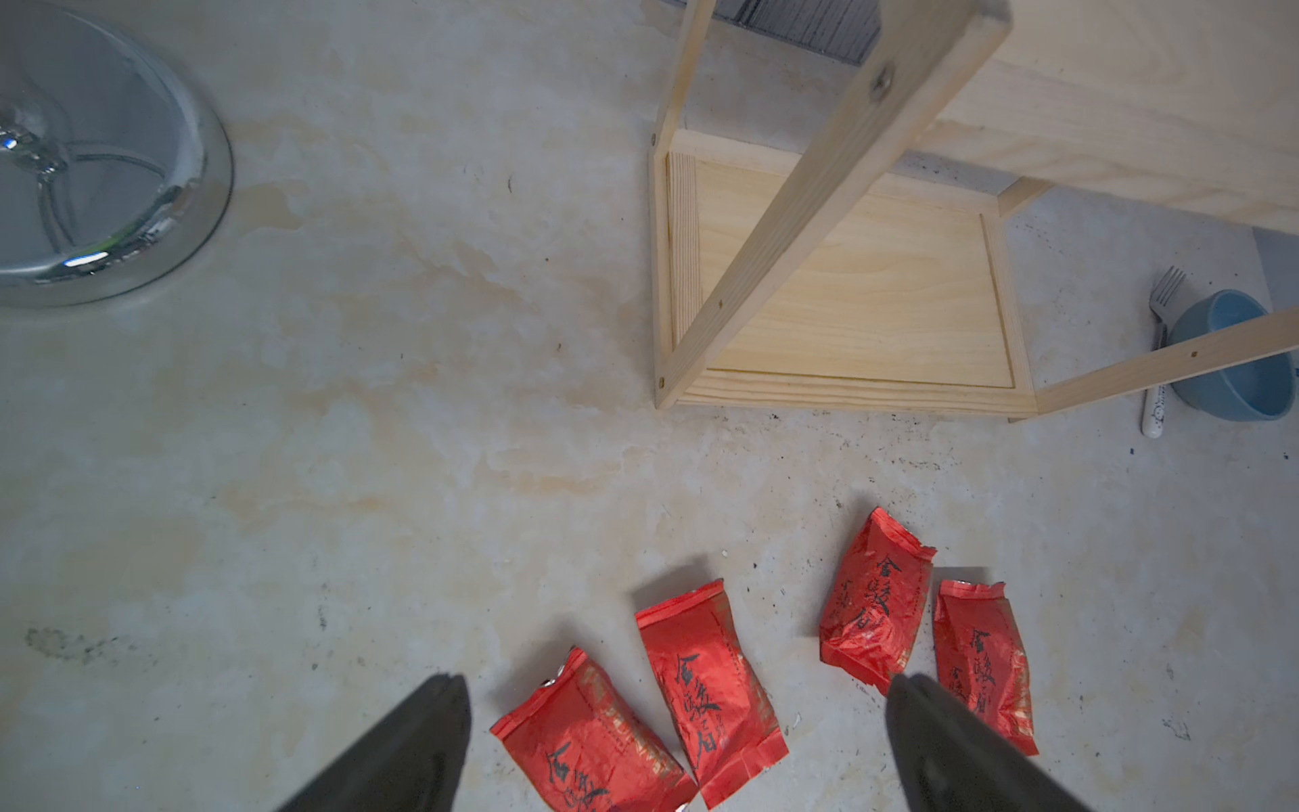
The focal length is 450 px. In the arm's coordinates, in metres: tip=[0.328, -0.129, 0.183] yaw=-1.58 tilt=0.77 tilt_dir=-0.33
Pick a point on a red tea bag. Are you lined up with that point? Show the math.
Red tea bag: pixel (873, 613)
Spot straight below the gripper: (576, 604)
Offset right in the image ~ 0.171 m
Offset up in the image ~ -0.006 m
Image right, in the arm's axes = (cos(yaw), sin(yaw)) = (cos(-1.58), sin(-1.58)) = (-0.009, -1.000)
Image up, in the arm's axes = (-sin(yaw), cos(yaw)) = (1.000, -0.009)
Move = offset right * image right + offset up * image up = 0.171 * (-0.009, -1.000) + (-0.006) * (1.000, -0.009) = (-0.008, -0.171) m
New position = tip + move = (0.328, -0.129) + (-0.008, -0.171) = (0.320, -0.300) m
Length of the move = sqrt((-0.008)**2 + (-0.171)**2) = 0.171 m
Lined up (within 0.02 m)? 0.171 >= 0.02, so no
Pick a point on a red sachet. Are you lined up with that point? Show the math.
Red sachet: pixel (728, 729)
Spot straight below the gripper: (576, 604)
Offset right in the image ~ 0.082 m
Offset up in the image ~ -0.059 m
Image right, in the arm's axes = (cos(yaw), sin(yaw)) = (cos(-1.58), sin(-1.58)) = (-0.009, -1.000)
Image up, in the arm's axes = (-sin(yaw), cos(yaw)) = (1.000, -0.009)
Move = offset right * image right + offset up * image up = 0.082 * (-0.009, -1.000) + (-0.059) * (1.000, -0.009) = (-0.060, -0.081) m
New position = tip + move = (0.328, -0.129) + (-0.060, -0.081) = (0.268, -0.210) m
Length of the move = sqrt((-0.060)**2 + (-0.081)**2) = 0.101 m
Lined up (within 0.02 m)? 0.101 >= 0.02, so no
